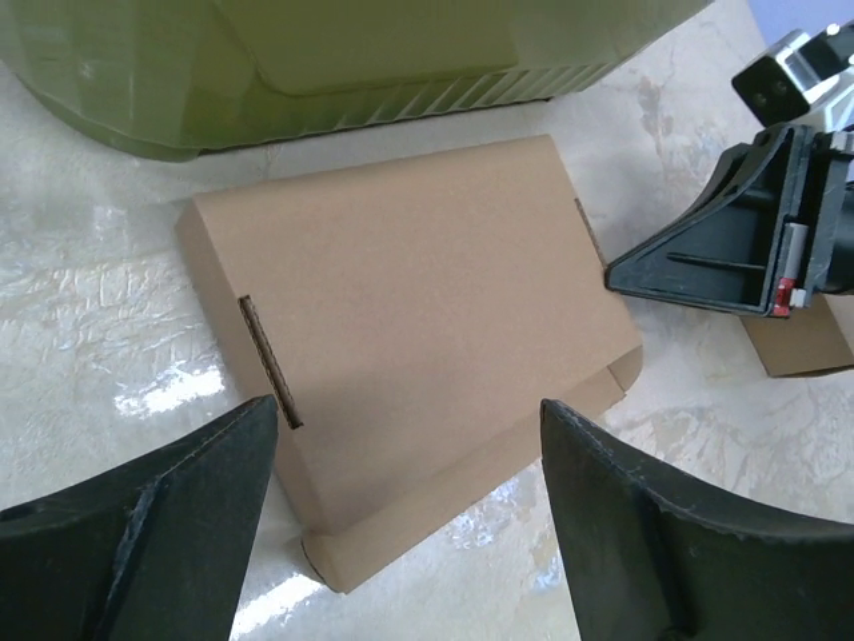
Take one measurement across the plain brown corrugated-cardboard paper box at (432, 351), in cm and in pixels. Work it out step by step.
True size ≈ 15.9 cm
Edges: (356, 168), (491, 489)
Size in pixels = sqrt((491 - 356)^2 + (489 - 168)^2) = 348 px
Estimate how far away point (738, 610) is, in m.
0.057
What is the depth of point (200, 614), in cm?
9.9
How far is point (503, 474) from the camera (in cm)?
25.4
